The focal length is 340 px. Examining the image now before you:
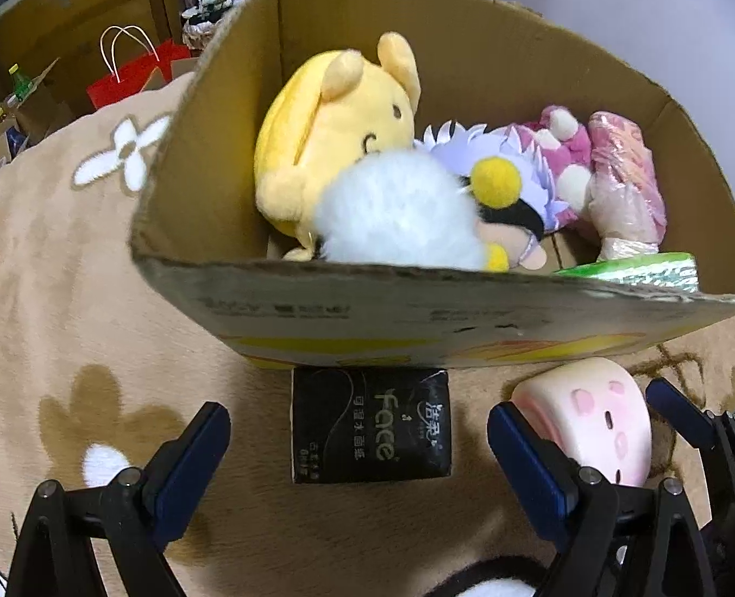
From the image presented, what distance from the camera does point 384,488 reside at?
13.2cm

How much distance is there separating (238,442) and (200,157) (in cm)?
11.9

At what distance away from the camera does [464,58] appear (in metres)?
0.131

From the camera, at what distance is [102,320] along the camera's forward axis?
140 mm

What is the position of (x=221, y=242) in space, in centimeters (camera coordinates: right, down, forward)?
(-3.8, -1.5, 8.2)

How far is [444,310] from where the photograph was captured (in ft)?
0.186

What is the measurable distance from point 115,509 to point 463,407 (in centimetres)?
14.4

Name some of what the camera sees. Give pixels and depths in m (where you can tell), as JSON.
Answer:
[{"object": "pink roll plush", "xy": [592, 425], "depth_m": 0.101}, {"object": "brown flowered blanket", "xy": [38, 311]}, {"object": "cardboard box", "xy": [419, 327], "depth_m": 0.068}]

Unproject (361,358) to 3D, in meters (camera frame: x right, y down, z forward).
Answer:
(-0.002, 0.020, 0.110)

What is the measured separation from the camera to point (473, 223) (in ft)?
0.322

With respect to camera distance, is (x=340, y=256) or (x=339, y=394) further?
(x=339, y=394)

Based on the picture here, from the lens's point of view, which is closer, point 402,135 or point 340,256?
point 340,256

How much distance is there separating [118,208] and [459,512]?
0.851 ft

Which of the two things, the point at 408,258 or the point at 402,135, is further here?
the point at 402,135

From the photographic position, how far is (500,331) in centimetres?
7.5

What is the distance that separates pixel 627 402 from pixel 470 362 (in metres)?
0.074

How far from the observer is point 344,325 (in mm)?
66

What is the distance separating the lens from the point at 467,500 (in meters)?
0.133
